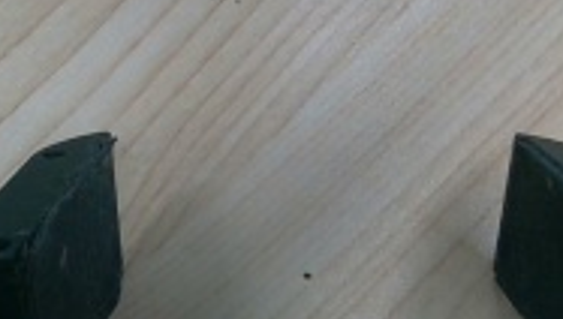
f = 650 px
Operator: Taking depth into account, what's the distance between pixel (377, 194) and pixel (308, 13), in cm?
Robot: 4.1 centimetres
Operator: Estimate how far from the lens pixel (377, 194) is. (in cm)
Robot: 11.1 centimetres
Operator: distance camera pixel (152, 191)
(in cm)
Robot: 11.0 centimetres
